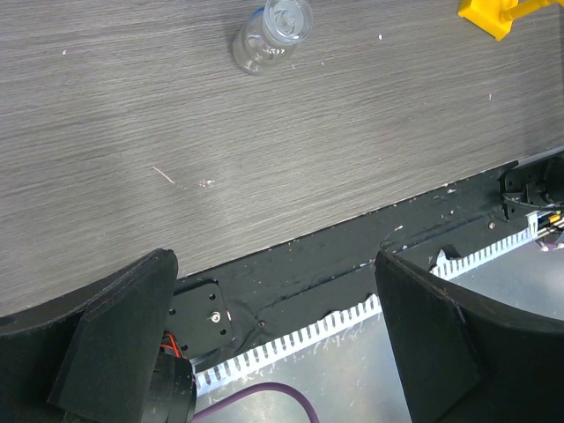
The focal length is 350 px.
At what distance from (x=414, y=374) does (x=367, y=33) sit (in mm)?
371

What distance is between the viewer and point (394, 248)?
16.96 inches

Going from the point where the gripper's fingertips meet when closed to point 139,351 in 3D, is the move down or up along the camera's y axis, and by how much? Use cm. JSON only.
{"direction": "down", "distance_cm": 2.6}

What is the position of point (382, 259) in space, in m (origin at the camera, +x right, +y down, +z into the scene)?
(0.040, 0.019, 0.140)

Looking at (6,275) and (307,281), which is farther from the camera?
(307,281)

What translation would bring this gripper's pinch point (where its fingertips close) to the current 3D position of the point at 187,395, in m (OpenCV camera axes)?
(-0.058, 0.099, 0.072)

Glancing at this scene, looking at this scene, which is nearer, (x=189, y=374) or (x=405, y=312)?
(x=405, y=312)

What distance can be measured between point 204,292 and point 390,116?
28.6 cm

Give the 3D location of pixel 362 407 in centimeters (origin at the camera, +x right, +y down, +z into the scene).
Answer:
(10.3, 25.0, 44.1)

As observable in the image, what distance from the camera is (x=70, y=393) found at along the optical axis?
0.074m

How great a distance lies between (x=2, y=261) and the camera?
11.15 inches

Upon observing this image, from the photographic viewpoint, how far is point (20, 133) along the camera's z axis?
0.276m

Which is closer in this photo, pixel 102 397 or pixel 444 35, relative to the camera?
pixel 102 397

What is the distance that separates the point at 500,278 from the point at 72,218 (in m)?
0.560

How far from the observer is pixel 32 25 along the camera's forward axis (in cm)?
27.0

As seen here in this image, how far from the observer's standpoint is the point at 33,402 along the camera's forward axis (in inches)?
2.58

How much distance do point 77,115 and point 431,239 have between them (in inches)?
16.38

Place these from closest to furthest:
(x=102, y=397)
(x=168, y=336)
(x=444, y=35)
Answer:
(x=102, y=397)
(x=168, y=336)
(x=444, y=35)

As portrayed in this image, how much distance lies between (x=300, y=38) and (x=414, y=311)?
225mm

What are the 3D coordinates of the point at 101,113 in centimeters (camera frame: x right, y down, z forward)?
(-15.6, -8.6, 29.6)

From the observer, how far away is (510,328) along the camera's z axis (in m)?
0.066

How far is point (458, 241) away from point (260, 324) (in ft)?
0.955

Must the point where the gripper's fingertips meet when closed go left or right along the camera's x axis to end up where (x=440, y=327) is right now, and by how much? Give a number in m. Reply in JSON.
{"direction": "right", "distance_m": 0.045}

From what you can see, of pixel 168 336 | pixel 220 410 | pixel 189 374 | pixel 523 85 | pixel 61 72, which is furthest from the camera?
pixel 523 85

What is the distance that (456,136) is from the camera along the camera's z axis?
444 mm

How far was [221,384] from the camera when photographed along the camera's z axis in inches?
14.49

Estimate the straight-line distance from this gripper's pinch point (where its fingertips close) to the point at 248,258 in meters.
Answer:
0.217
